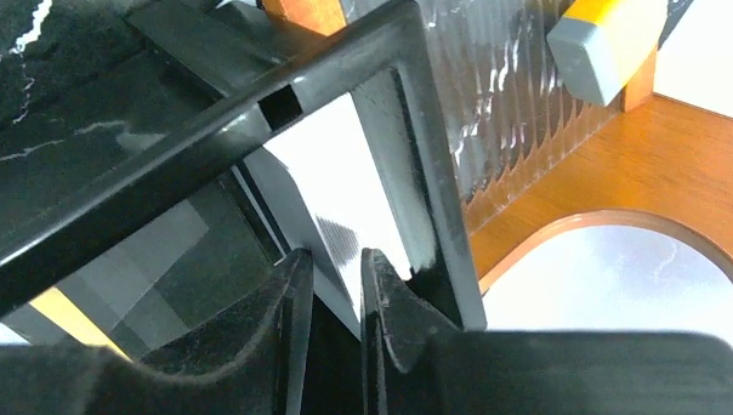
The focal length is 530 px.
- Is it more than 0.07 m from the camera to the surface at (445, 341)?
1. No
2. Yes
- 1. No
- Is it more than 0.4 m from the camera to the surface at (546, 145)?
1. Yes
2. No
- 2. No
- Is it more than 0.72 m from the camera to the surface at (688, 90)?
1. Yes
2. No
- 2. No
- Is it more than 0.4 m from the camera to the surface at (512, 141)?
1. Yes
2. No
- 2. No
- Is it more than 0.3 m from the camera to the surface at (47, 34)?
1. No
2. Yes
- 1. No
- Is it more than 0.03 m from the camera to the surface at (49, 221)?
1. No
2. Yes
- 2. Yes
